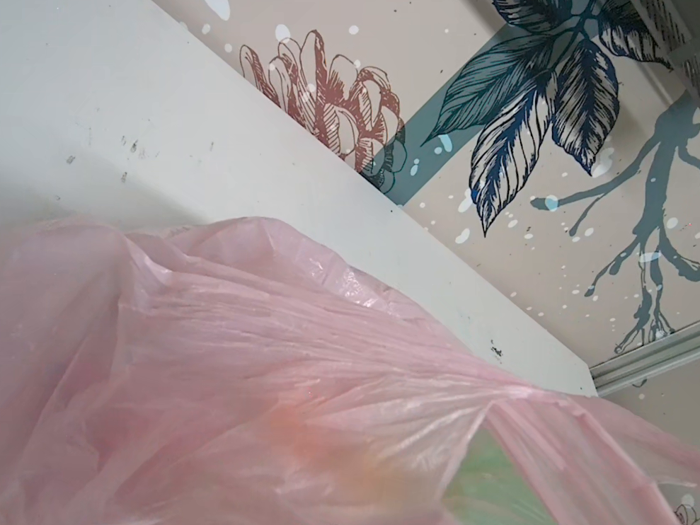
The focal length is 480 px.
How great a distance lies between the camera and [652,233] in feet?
2.547

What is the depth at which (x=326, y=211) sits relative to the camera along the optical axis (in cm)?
56.9

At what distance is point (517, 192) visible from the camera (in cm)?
72.9

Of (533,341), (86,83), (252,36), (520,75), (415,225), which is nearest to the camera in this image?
(86,83)

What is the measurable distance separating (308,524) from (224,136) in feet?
1.431

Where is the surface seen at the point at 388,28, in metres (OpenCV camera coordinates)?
(0.043, -0.257, 0.578)

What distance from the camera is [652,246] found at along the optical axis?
793 millimetres

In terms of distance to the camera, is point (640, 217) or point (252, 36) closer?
point (252, 36)

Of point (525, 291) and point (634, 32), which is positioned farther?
point (525, 291)

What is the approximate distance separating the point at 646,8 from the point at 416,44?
9.59 inches

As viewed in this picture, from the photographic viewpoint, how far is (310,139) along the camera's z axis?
628 millimetres

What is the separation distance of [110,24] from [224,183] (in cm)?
18.2

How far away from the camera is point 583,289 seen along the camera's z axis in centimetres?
85.5

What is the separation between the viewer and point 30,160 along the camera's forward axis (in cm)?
32.5

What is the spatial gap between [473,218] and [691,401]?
50.3cm

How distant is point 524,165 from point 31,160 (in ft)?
1.985

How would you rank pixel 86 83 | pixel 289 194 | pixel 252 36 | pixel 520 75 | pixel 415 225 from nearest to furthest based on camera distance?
1. pixel 86 83
2. pixel 289 194
3. pixel 252 36
4. pixel 520 75
5. pixel 415 225

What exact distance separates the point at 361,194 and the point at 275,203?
6.92 inches

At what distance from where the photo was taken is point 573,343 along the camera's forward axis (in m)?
0.944

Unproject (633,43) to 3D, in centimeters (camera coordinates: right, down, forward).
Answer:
(32.9, -23.9, 59.5)

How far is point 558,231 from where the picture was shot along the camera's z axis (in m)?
0.776

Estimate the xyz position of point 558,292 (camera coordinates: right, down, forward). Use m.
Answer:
(0.358, 0.050, 0.858)

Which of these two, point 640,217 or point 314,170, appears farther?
point 640,217
